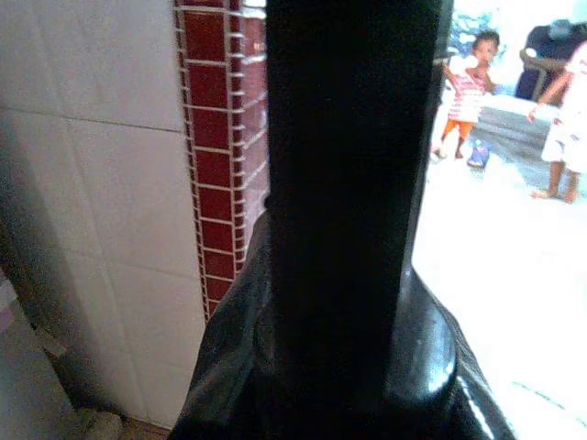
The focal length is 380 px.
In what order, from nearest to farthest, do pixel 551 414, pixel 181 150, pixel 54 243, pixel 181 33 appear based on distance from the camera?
pixel 181 33 → pixel 181 150 → pixel 54 243 → pixel 551 414

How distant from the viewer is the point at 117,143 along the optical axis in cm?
50.1

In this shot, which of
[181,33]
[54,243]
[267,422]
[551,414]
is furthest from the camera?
[551,414]

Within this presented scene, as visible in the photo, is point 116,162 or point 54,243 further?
point 54,243

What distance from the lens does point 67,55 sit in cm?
45.4

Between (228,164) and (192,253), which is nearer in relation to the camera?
(228,164)

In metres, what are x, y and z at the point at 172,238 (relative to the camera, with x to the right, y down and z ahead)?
(-0.186, 0.031, 0.562)

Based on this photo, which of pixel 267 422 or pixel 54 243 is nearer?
pixel 267 422

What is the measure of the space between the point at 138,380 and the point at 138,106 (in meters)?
0.636

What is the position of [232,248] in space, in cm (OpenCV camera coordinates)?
(-9.1, 4.4, 53.0)

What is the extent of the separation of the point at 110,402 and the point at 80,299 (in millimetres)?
310

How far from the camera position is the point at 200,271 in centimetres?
56.4

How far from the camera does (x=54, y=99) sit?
49.5 centimetres

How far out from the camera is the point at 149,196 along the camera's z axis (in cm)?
53.3

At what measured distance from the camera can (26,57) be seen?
0.473 m

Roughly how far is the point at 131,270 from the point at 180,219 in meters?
0.171

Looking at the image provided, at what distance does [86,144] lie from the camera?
51.9 cm

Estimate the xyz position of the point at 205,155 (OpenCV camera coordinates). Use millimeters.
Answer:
(-112, -77, 460)

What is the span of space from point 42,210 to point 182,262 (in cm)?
24.3

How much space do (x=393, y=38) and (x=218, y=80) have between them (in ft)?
1.280

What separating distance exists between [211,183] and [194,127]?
74 mm

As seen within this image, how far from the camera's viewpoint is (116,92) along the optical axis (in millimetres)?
460

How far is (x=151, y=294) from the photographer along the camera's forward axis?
649mm
